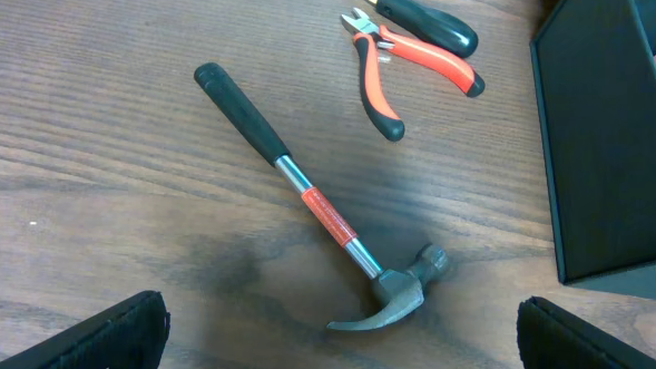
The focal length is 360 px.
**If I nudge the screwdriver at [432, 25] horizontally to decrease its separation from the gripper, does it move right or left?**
left

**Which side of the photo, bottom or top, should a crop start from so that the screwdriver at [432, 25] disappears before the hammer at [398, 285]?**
top

